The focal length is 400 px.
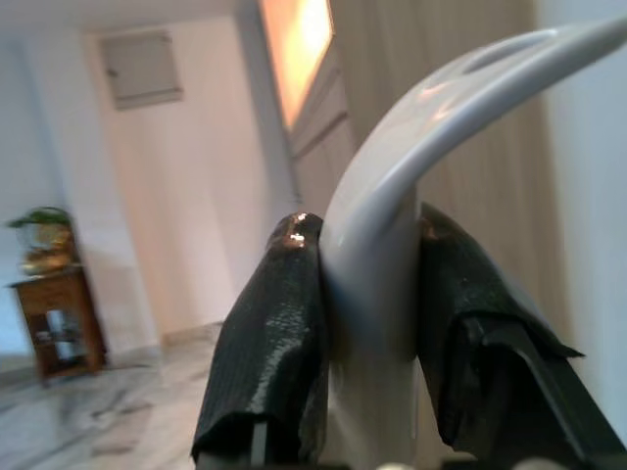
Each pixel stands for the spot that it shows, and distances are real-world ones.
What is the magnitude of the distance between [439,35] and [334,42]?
0.782 ft

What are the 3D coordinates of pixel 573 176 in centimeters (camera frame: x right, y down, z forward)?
(59.1, -11.8, 89.3)

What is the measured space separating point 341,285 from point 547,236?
1052 millimetres

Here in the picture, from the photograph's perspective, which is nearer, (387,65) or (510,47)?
(510,47)

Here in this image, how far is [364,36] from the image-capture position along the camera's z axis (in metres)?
0.88

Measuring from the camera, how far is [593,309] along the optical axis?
0.91 meters

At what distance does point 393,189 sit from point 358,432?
5.9 cm

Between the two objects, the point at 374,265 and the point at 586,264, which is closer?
the point at 374,265

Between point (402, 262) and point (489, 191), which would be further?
point (489, 191)

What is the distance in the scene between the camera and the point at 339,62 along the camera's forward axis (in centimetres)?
88.4

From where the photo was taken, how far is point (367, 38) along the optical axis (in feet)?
2.87

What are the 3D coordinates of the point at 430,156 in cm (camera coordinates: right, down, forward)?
(1.7, -1.1, 5.9)

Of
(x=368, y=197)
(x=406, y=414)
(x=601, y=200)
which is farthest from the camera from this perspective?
(x=601, y=200)

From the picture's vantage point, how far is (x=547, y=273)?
3.176 ft

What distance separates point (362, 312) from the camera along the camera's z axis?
0.07 metres

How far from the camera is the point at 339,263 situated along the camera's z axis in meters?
0.07

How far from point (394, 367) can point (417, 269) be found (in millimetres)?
22

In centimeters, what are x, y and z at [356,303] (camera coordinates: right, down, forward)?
(0.8, 1.3, 7.0)

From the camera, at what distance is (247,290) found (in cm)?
6.4

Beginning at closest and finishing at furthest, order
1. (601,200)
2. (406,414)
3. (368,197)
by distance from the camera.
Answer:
(368,197), (406,414), (601,200)

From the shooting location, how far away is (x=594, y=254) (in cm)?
87.4

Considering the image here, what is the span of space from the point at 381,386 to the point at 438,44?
3.164ft
